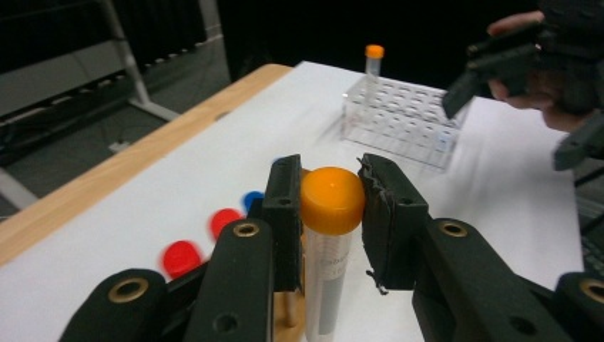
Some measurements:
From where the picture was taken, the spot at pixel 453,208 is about 35.8 cm away.
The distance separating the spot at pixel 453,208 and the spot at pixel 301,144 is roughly 22.0 cm.
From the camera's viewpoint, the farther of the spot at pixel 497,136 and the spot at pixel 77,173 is the spot at pixel 77,173.
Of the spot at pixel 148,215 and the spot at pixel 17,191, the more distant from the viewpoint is the spot at pixel 17,191.
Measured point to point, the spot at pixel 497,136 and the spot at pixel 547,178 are 9.7 cm apart.
